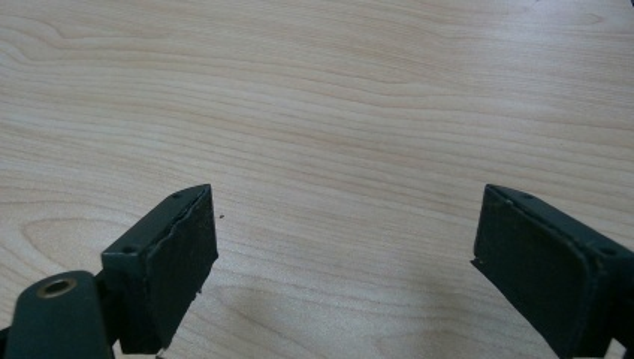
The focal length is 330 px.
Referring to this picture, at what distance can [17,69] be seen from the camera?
19.1 cm

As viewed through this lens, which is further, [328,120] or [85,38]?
[85,38]

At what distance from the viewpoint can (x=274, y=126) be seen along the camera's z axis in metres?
0.16

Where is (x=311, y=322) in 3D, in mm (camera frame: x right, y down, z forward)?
(-2, 48, 109)

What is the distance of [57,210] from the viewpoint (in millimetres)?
136

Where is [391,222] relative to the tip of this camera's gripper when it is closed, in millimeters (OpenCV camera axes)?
(21, 10, 16)

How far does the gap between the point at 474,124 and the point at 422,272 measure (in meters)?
0.08

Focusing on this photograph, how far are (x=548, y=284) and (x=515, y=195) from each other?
0.02m

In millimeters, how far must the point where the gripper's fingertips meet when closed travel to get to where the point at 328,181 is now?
28

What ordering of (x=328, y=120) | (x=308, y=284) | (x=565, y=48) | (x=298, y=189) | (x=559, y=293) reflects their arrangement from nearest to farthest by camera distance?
1. (x=559, y=293)
2. (x=308, y=284)
3. (x=298, y=189)
4. (x=328, y=120)
5. (x=565, y=48)

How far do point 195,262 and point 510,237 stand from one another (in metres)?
0.08

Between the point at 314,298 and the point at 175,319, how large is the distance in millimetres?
54

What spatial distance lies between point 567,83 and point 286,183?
157 mm

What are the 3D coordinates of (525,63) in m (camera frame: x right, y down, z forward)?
(0.116, -0.064, 0.179)

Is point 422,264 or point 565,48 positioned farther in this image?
point 565,48

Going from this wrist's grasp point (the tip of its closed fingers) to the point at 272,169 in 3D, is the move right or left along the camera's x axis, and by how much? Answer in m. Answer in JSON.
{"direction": "left", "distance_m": 0.028}

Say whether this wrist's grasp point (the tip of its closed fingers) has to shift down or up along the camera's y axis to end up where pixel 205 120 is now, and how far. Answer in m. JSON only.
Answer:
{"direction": "up", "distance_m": 0.036}

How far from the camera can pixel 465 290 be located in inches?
4.44

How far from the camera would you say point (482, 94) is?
0.17 metres

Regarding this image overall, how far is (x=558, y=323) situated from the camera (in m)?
0.07

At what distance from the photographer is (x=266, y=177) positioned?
142mm

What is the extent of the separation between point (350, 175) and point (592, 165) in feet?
0.35

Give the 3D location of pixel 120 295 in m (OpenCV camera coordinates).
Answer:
(-0.037, 0.022, 0.060)

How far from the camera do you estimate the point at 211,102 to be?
6.68 inches

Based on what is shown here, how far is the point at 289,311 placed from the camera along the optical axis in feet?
0.36

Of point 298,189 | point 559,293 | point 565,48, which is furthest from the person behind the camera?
point 565,48

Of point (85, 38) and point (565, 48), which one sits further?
point (85, 38)
